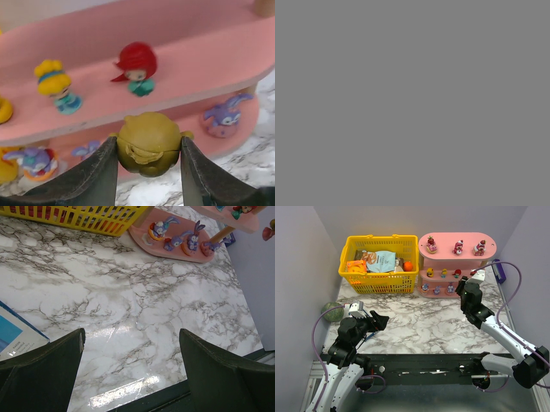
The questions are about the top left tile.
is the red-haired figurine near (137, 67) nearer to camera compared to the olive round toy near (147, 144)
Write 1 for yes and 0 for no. 0
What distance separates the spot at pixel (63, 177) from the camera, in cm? It's about 9.1 centimetres away.
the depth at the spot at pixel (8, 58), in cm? 32.5 centimetres or so.
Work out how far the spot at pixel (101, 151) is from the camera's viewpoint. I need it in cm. It's 11.9 centimetres away.
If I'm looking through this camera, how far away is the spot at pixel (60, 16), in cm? 35.5 centimetres, roughly.
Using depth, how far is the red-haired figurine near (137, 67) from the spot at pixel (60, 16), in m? That's roughly 0.193 metres.
